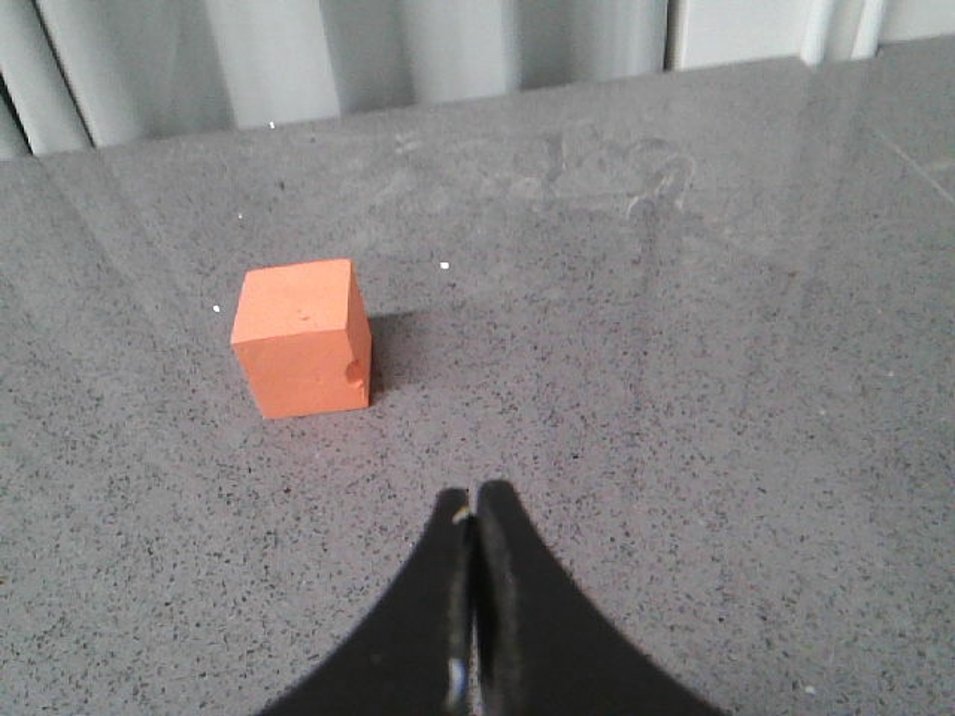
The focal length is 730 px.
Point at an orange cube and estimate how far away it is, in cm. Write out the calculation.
Pixel: (300, 328)
Opposite edges: (292, 265), (310, 412)
Size in pixels = √((310 - 292)² + (412 - 265)²) = 148 px
Actual size ≈ 8.2 cm
Depth = focal length · actual size / size in pixels = 730 · 8.2 / 148 = 40.4 cm
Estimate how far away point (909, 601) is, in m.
0.31
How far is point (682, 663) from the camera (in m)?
0.30
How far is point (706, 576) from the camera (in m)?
0.32
